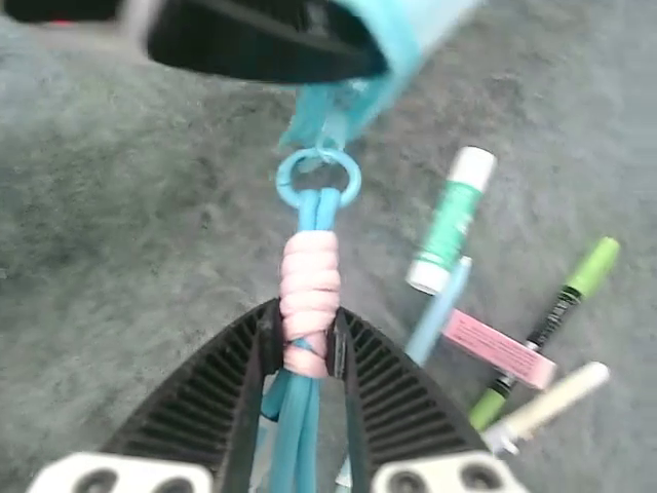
far object the spot at pixel [524, 241] vs the spot at pixel [155, 286] ... spot at pixel [524, 241]
camera proximity the spot at pixel [498, 139] vs the spot at pixel [206, 232] ... spot at pixel [206, 232]
3D distance between the light-blue pen @ [436, 309] and the glue stick @ [451, 220] (meters) ... 0.048
the spot at pixel [535, 449]–the spot at pixel [206, 232] distance (meters) ... 0.215
estimated depth of the spot at pixel [234, 73] (meters) ... 0.119
